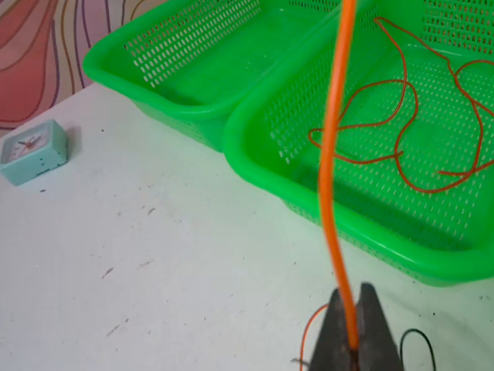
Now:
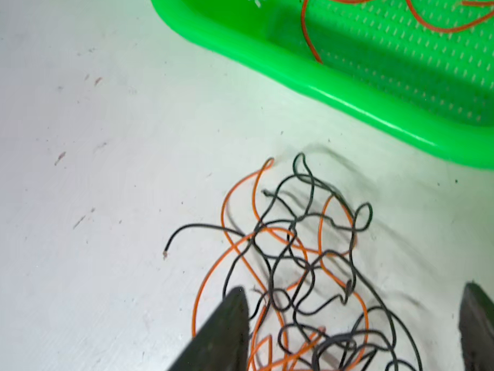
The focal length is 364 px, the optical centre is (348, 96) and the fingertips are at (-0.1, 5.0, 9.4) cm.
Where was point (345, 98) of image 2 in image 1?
[350, 224]
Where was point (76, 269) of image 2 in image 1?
out of view
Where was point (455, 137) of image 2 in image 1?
[425, 256]
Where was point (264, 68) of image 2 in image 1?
[297, 201]
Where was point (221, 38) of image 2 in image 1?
[267, 178]
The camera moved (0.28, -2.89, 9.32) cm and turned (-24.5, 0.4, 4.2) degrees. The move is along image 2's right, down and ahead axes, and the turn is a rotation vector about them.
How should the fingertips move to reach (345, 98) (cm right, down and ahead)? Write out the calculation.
Match in image 1: (350, 224)
Lens distortion: small, but non-square pixels can throw off triangulation
Depth by eye ≈ 16.0 cm
Right of the camera = (x - centre x) × depth / focal length = (345 - 348) × 16.0 / 364 = -0.1 cm
Down from the camera = (y - centre y) × depth / focal length = (98 - 96) × 16.0 / 364 = 0.1 cm
From the fingertips = (right, down, depth) - fingertips = (-0.1, 0.1, 16.0) - (-0.1, 5.0, 9.4) = (0.0, -4.9, 6.6) cm
If I closed now, would that point be between the fingertips? no
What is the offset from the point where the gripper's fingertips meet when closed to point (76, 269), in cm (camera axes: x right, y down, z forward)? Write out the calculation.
Match in image 1: out of view, so can't triangulate
Depth by eye ≈ 24.7 cm
Right of the camera ≈ -18.5 cm
Down from the camera ≈ 11.0 cm
From the fingertips = (right, down, depth) - fingertips = (-18.5, 11.0, 24.7) - (-0.1, 5.0, 9.4) = (-18.4, 6.0, 15.3) cm
If I closed now, would that point be between the fingertips? no
